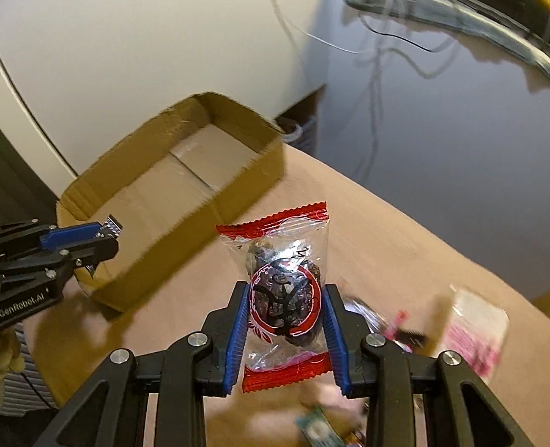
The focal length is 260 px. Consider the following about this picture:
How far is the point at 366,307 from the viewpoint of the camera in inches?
7.93

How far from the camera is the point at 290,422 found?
17.6cm

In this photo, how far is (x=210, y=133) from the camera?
0.356 m

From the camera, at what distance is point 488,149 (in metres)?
0.419

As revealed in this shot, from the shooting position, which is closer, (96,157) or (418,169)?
(96,157)

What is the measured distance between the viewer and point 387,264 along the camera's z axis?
243 mm

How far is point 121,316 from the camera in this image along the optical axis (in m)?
0.233

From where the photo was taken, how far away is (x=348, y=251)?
0.254 m

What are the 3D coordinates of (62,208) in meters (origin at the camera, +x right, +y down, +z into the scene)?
(-0.270, -0.020, 0.250)

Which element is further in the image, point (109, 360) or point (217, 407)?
point (217, 407)

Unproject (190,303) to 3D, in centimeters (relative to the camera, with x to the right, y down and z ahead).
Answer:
(-8.4, 7.8, 23.8)

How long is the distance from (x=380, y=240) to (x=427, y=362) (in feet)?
0.666

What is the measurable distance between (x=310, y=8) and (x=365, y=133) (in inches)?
14.92

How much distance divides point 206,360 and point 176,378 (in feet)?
0.045

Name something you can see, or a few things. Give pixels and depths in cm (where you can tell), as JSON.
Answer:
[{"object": "box", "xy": [238, 185], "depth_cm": 24.8}, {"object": "clear red-edged snack packet", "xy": [281, 291]}]

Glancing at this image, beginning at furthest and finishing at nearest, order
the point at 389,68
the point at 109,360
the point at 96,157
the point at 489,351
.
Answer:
the point at 389,68
the point at 96,157
the point at 489,351
the point at 109,360

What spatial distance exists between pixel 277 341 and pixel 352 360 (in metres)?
0.048

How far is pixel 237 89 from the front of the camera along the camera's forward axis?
444mm
